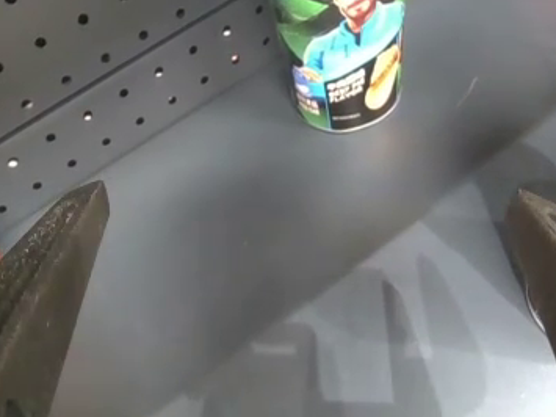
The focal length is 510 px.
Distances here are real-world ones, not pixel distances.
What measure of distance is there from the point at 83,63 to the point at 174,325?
0.148m

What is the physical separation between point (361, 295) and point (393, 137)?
106mm

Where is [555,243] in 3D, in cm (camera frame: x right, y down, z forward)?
(5.8, 0.7, 10.6)

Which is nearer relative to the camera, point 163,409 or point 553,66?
point 163,409

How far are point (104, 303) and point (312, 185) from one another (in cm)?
13.9

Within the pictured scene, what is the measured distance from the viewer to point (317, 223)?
0.291 metres

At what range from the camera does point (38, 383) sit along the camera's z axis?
0.087 metres

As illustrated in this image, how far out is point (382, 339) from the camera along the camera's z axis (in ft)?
0.811

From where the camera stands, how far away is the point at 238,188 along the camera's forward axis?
1.028ft

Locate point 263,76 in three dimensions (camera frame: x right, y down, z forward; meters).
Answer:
(-0.009, -0.089, 0.353)

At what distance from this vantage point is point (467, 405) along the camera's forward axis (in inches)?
8.79

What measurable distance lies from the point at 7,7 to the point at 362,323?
0.225 metres

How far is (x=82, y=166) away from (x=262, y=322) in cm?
15.3

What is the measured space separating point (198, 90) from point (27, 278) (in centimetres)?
25.5

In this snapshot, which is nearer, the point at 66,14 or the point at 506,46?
the point at 66,14

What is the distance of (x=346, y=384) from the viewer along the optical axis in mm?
238

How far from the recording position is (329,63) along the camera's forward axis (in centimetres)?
27.3

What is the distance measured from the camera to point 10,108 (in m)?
0.270

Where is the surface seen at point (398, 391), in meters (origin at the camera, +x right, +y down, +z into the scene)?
(0.056, 0.084, 0.232)

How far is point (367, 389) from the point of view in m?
0.235

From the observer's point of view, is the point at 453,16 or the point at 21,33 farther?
the point at 453,16
